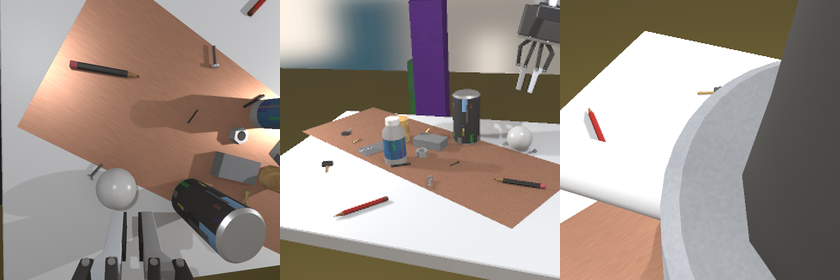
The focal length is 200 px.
1. Could you tell me how far apart the bolt at (94,171) and the can at (219,220) really are?
[a] 0.104 m [b] 0.173 m
b
2. Tell me how far into the scene the pencil at (101,69) sits, measured from the camera.
[a] 0.278 m [b] 0.153 m [c] 0.503 m
a
3. Depth estimate for the ball at (115,188), please.
[a] 0.785 m [b] 0.446 m [c] 0.254 m [d] 0.144 m
c
4. Where along the depth axis is the nut at (241,135), counting from the camera?
[a] 0.358 m [b] 0.561 m
a
5. How far would I have to move to get from point (252,126) to the block at (235,168) in a straight line?
[a] 0.087 m [b] 0.047 m
a
6. Tell me the distance from the viewpoint to the block at (235,168).
[a] 0.169 m [b] 0.340 m
b
7. the depth at the can at (219,220)?
[a] 0.418 m [b] 0.767 m [c] 0.228 m [d] 0.124 m
c
